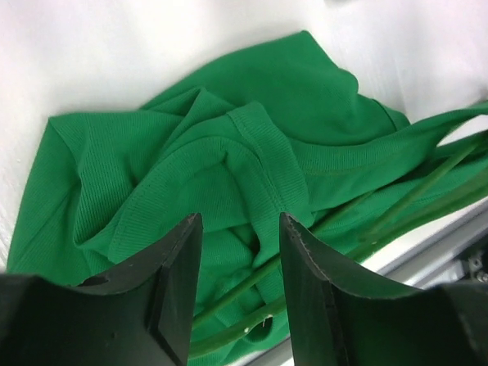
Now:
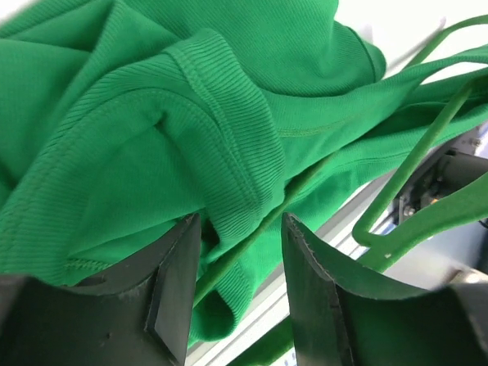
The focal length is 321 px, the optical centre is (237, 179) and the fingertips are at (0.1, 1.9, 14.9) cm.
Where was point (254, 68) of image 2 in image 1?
[291, 127]
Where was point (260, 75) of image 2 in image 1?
[296, 131]
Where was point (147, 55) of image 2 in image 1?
[216, 116]
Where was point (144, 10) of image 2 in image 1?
[218, 93]
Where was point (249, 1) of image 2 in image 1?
[286, 85]
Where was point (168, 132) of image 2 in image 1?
[227, 165]
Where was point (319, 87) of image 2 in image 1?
[344, 140]
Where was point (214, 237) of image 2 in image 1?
[257, 245]
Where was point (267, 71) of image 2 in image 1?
[301, 129]
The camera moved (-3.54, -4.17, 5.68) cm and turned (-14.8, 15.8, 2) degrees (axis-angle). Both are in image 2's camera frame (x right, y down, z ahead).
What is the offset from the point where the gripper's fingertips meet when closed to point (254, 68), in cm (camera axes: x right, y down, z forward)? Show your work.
In image 1: (291, 127)
Lens distortion: small
Without the rotation = (291, 127) rotated by (14.8, -15.8, -2) degrees = (199, 36)
Shift in x = 199 - 254 = -55 px
Pixels from centre = 199 - 237 = -38 px
Depth = (focal length * move right - pixels from centre * move ahead) / shift = (321 * (-3.54) - (-38) * 5.68) / (-55) = (-1136.34 - (-215.84)) / (-55) = -920.5 / (-55) = 16.7 cm
Right of the camera = (x - centre x) * depth / focal length = (254 - 237) * 16.7 / 321 = 0.9 cm
Down from the camera = (y - centre y) * depth / focal length = (68 - 179) * 16.7 / 321 = -5.8 cm
From the fingertips = (right, down, depth) - fingertips = (0.9, -5.8, 16.7) - (0.1, 1.9, 14.9) = (0.8, -7.7, 1.8) cm
Between the fingers? no
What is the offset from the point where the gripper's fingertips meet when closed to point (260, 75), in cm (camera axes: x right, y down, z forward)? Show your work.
In image 1: (296, 131)
Lens distortion: small
Without the rotation = (296, 131) rotated by (14.8, -15.8, -2) degrees = (204, 41)
Shift in x = 204 - 260 = -56 px
Pixels from centre = 204 - 237 = -33 px
Depth = (focal length * move right - pixels from centre * move ahead) / shift = (321 * (-3.54) - (-33) * 5.68) / (-56) = (-1136.34 - (-187.44)) / (-56) = -948.9 / (-56) = 16.9 cm
Right of the camera = (x - centre x) * depth / focal length = (260 - 237) * 16.9 / 321 = 1.2 cm
Down from the camera = (y - centre y) * depth / focal length = (75 - 179) * 16.9 / 321 = -5.5 cm
From the fingertips = (right, down, depth) - fingertips = (1.2, -5.5, 16.9) - (0.1, 1.9, 14.9) = (1.1, -7.4, 2.0) cm
Between the fingers? no
